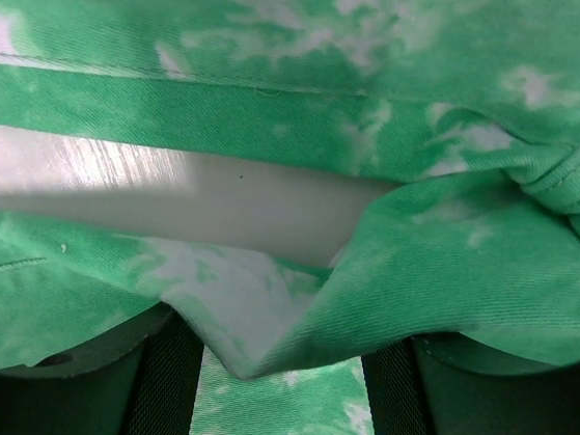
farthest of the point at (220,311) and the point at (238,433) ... point at (238,433)
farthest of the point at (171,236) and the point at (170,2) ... point at (171,236)
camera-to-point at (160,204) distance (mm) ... 130
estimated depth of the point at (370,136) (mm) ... 116
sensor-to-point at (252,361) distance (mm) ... 114
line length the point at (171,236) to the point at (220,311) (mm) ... 31
